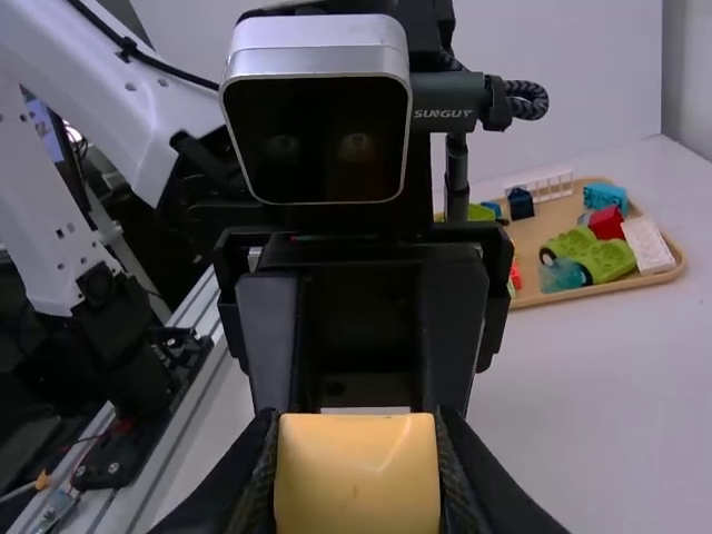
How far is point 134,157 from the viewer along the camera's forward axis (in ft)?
0.761

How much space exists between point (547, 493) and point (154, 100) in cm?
35.6

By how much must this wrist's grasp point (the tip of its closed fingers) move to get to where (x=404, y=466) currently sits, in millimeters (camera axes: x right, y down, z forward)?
(8, 2, -12)

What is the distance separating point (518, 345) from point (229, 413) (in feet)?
1.060

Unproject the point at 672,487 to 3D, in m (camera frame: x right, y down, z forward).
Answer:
(0.208, 0.143, 0.286)

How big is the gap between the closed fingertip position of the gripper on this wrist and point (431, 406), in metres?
0.022

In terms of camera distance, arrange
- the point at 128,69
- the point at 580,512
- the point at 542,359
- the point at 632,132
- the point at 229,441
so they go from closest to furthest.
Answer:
the point at 128,69, the point at 580,512, the point at 542,359, the point at 229,441, the point at 632,132

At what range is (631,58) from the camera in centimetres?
67.4

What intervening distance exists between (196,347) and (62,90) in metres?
0.389

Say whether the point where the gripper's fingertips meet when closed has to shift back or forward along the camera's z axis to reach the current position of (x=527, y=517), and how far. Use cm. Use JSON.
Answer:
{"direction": "back", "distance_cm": 4.1}

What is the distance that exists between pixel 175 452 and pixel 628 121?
0.824 m

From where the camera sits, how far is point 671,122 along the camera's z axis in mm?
705

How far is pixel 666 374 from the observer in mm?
354

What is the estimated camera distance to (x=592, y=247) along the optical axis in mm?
486

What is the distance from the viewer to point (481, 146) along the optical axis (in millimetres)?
766

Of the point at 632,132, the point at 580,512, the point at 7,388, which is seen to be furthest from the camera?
the point at 7,388

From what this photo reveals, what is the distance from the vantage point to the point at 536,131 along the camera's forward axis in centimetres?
74.5

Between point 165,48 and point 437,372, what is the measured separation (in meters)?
0.789

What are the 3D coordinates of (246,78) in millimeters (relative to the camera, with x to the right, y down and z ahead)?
(-24, -42, 93)

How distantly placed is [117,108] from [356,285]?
7.00 inches

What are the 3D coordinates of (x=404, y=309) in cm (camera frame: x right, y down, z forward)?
(1.5, 1.2, 14.2)

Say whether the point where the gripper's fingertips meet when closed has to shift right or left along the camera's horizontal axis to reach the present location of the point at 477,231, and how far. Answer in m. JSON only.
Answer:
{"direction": "right", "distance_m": 0.041}

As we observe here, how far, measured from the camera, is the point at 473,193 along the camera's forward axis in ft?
2.504

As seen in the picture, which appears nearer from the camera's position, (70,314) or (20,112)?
(20,112)

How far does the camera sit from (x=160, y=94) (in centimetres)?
23.4

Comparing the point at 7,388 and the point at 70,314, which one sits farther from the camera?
the point at 7,388

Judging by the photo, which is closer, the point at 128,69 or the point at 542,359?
the point at 128,69
